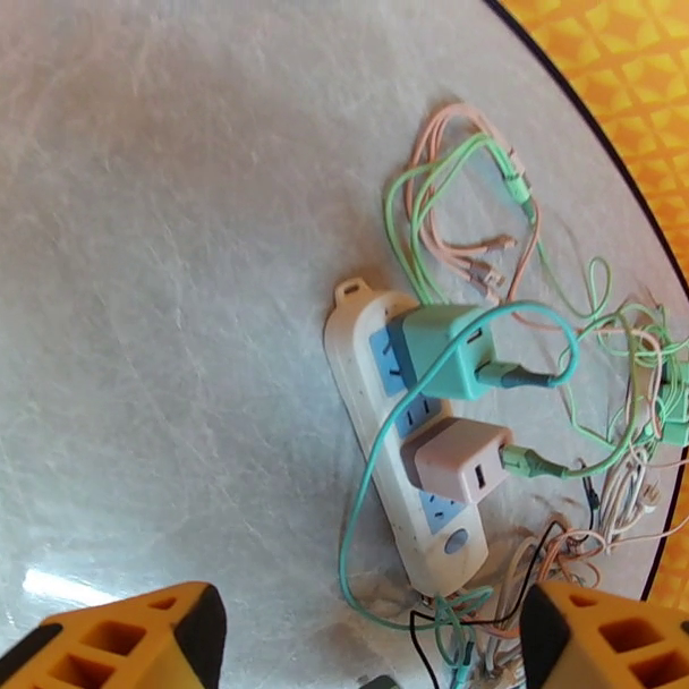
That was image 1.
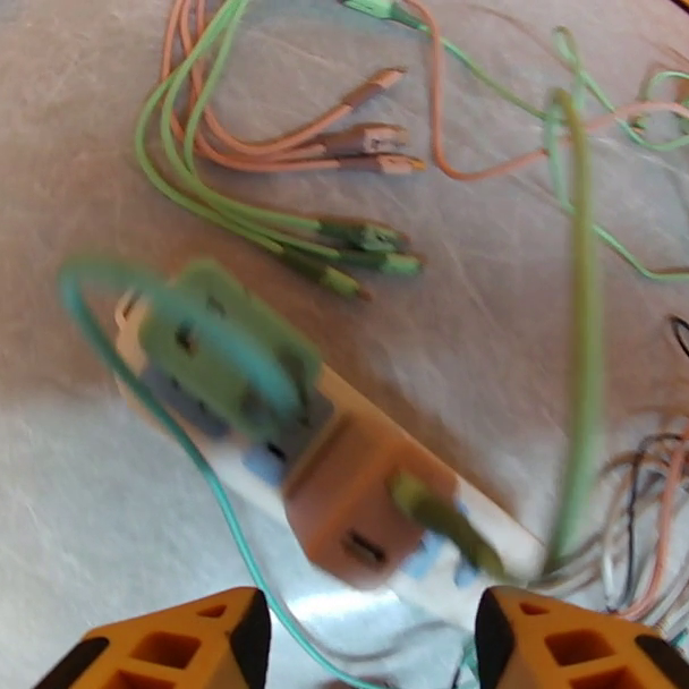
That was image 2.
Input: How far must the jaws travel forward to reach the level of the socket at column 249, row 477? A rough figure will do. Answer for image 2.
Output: 0.06 meters
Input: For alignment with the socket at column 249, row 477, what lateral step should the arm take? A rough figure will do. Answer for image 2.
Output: 0.04 meters to the left
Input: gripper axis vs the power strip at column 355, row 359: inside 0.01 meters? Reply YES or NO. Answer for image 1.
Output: NO
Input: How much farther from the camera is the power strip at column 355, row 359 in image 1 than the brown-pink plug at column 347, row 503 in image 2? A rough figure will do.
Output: 0.12 meters
